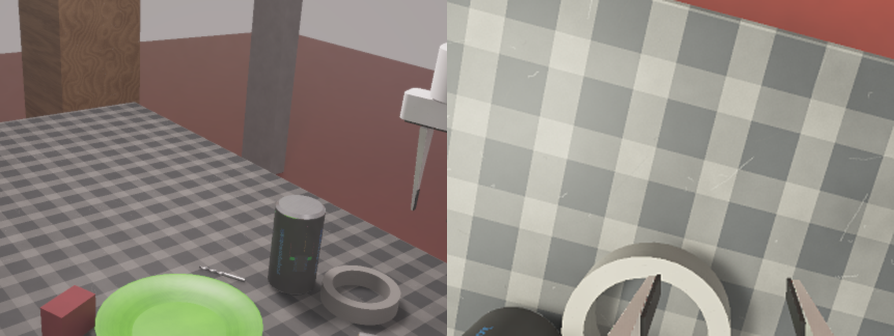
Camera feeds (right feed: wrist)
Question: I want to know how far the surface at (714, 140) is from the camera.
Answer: ~25.8 cm.

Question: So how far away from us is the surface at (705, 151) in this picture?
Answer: ~26.0 cm.

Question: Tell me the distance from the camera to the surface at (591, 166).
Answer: ~27.2 cm.

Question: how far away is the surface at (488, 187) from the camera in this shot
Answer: ~28.3 cm.

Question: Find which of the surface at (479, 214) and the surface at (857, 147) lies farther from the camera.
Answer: The surface at (479, 214).

